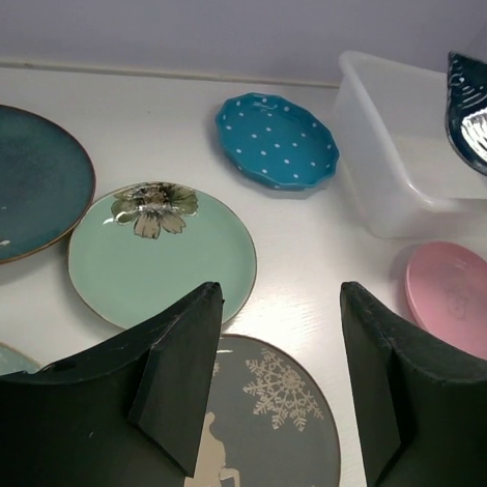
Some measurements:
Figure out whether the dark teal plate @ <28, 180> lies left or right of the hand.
left
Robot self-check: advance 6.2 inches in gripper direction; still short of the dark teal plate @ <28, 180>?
yes
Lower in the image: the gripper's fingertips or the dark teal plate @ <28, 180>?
the gripper's fingertips
